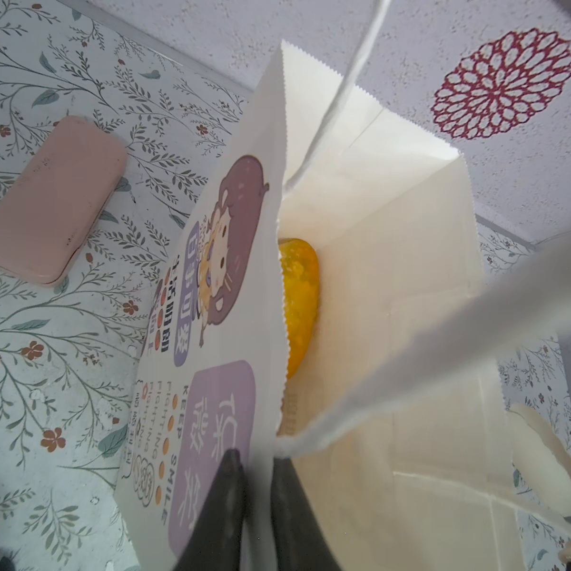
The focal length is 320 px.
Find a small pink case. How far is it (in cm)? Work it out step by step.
Location: (33, 234)
Edge pixels: (9, 273), (96, 126)
Span in the image = √((96 - 9)² + (273 - 126)²) = 171 px
True span ≈ 16.4 cm
Distance = focal length × true span / span in the image = 320 × 16.4 / 171 = 30.7 cm
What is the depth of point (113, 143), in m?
0.345
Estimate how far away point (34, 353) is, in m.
0.290
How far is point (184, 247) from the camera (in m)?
0.229
